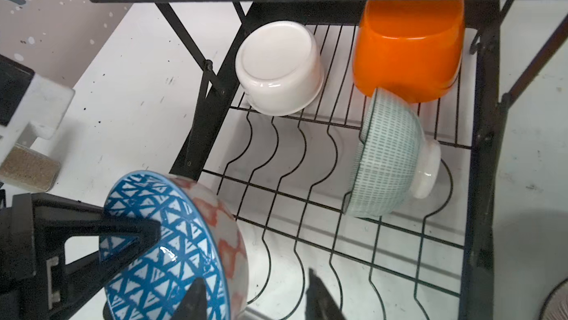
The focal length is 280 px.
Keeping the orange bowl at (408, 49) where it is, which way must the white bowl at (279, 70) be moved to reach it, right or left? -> right
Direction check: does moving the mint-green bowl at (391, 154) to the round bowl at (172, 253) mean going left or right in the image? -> left
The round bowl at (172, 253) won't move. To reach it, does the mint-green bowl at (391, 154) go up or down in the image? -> down
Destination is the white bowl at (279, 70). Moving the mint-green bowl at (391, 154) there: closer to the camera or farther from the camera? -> farther
